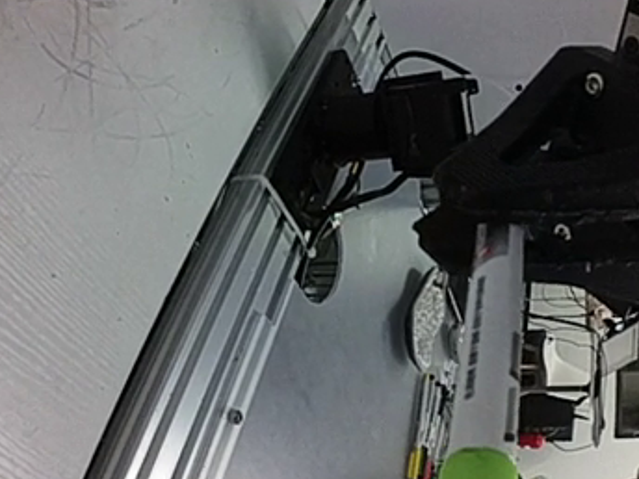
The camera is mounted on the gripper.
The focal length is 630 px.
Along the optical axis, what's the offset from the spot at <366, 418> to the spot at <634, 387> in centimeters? 411.2cm.
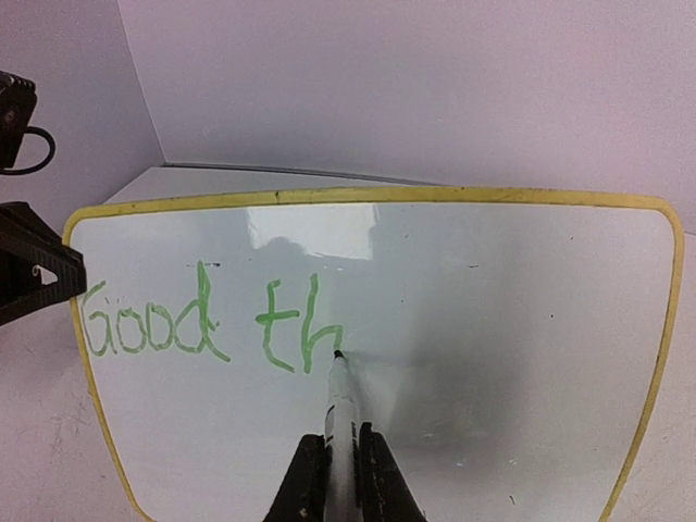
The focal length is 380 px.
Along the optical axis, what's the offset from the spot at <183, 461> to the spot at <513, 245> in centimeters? -4.4cm.
